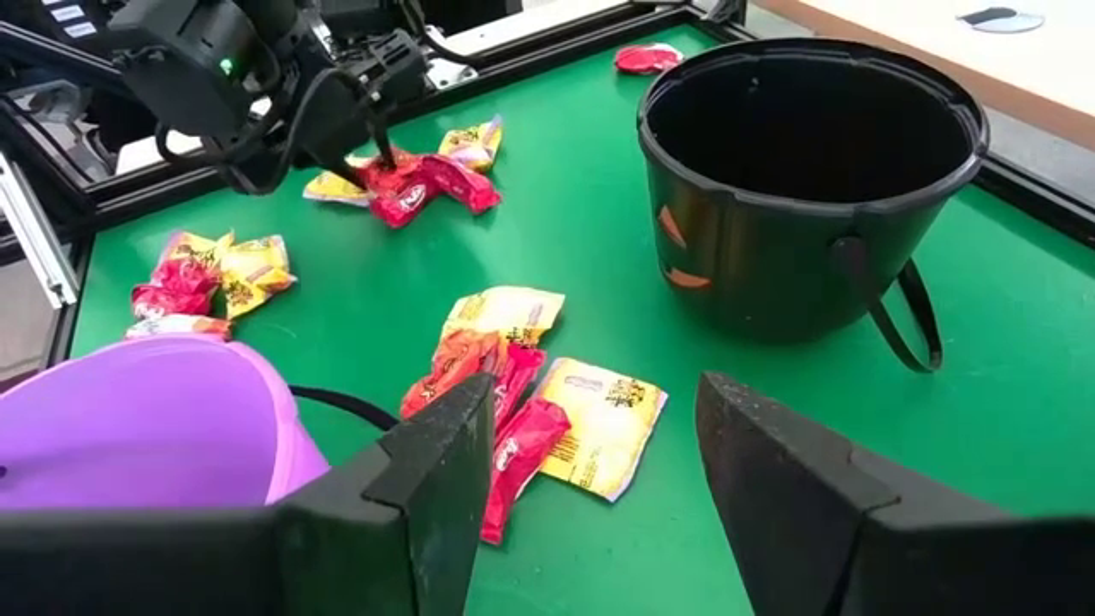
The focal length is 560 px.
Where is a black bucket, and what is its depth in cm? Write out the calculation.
Pixel: (815, 139)
Endpoints: (773, 342), (830, 39)
Size in pixels = √((830 − 773)² + (342 − 39)²) = 308 px
Actual size ≈ 19.7 cm
Distance from the camera = focal length × actual size / size in pixels = 560 × 19.7 / 308 = 35.8 cm
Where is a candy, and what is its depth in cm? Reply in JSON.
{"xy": [613, 402], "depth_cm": 34.4}
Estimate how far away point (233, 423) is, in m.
0.29
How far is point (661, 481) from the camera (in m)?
0.32
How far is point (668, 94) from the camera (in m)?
0.35
